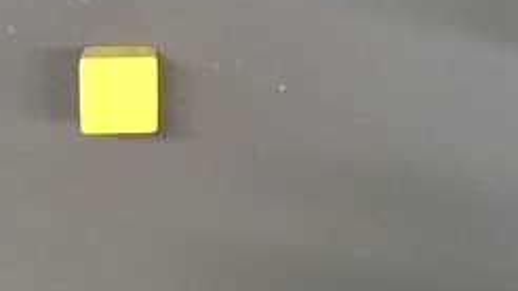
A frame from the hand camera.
* **the block at (116, 91) real width:** 52 millimetres
* **the block at (116, 91) distance to camera:** 518 millimetres
